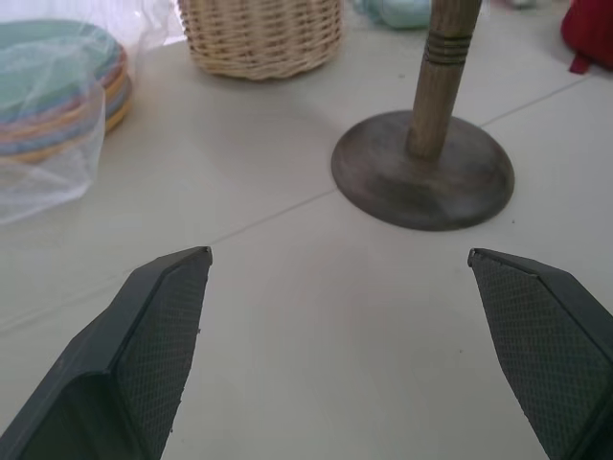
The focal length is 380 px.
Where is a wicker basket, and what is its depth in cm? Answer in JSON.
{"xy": [245, 38], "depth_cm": 39.2}
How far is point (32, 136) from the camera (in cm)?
31.1
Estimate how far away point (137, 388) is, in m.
0.062
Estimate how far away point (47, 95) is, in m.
0.317
